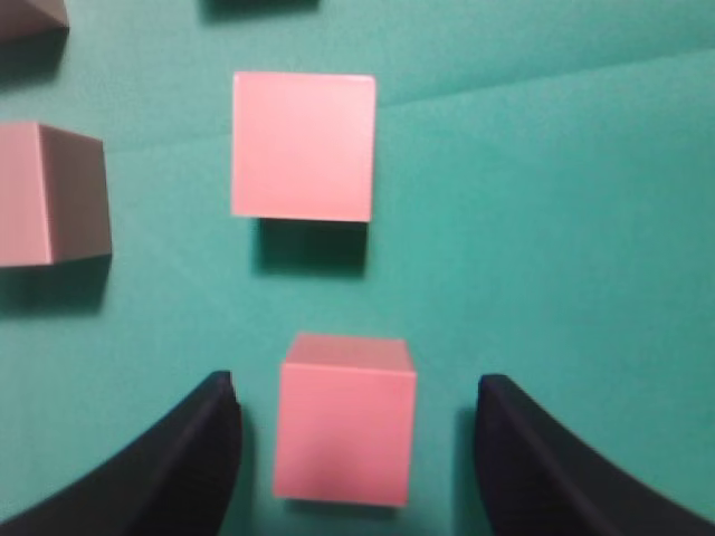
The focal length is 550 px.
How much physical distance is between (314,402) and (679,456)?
106mm

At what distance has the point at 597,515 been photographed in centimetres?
6.9

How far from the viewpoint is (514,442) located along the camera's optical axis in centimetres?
9.4

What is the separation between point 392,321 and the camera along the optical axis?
0.481 feet

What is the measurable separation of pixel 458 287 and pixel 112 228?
93mm

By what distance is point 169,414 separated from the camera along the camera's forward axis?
0.313 feet

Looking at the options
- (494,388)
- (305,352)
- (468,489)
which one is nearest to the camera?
(494,388)

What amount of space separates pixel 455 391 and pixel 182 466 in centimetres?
8.3

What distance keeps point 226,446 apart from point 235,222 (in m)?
0.059

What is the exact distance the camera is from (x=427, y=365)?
0.486ft

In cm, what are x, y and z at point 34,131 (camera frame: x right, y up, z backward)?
(-6.8, 2.4, -11.5)

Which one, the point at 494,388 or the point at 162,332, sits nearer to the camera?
the point at 494,388

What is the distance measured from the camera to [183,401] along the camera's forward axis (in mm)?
100

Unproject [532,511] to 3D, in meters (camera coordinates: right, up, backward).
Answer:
(0.027, -0.042, -0.087)

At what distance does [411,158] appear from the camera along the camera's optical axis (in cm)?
14.4

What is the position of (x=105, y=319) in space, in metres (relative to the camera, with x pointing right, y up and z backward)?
(-0.068, -0.019, -0.148)

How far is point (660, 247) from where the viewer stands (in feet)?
0.478

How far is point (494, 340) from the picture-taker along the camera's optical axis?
5.79 inches

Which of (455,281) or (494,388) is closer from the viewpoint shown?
(494,388)

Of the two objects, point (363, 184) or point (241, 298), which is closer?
point (363, 184)

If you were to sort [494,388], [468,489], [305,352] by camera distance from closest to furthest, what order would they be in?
1. [494,388]
2. [305,352]
3. [468,489]

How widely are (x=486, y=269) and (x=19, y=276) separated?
124 millimetres
